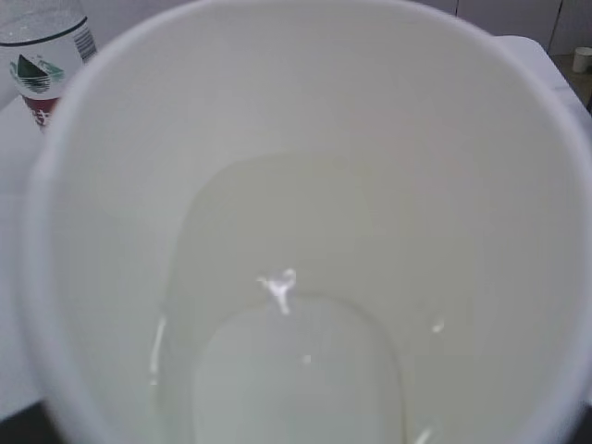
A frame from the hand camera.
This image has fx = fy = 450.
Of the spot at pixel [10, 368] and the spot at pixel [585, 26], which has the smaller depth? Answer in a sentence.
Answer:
The spot at pixel [10, 368] is nearer the lens.
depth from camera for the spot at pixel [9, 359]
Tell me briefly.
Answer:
About 10.3 in.
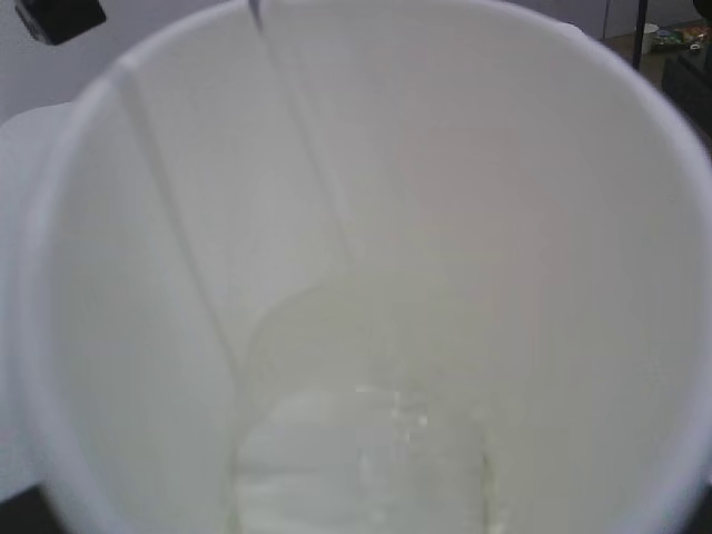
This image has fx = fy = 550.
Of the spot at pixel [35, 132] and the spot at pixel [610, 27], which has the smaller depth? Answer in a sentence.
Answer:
The spot at pixel [35, 132] is nearer the lens.
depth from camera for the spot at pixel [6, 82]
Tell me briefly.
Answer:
About 22.9 in.
